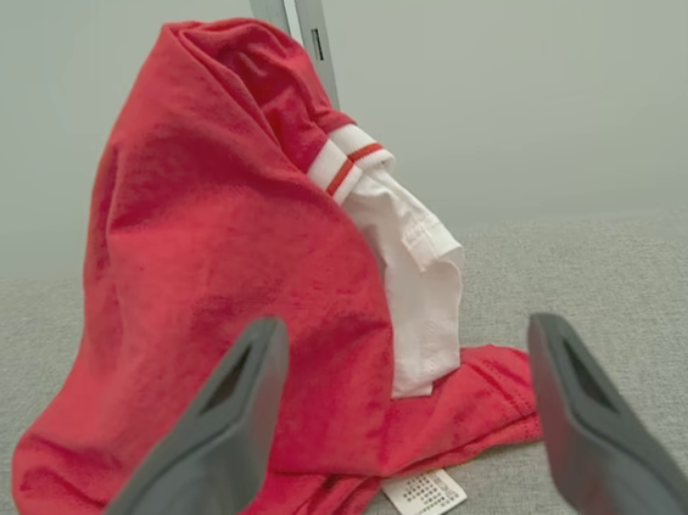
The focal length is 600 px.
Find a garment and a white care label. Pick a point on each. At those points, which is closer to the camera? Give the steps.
Garment: pixel (224, 240), depth ~ 20.4 cm
White care label: pixel (425, 496), depth ~ 24.1 cm
Compare the depths: 20.4 < 24.1
Closer to the camera: garment
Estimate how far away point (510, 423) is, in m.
0.26
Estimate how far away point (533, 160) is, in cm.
74.3
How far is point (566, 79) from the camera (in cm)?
69.2
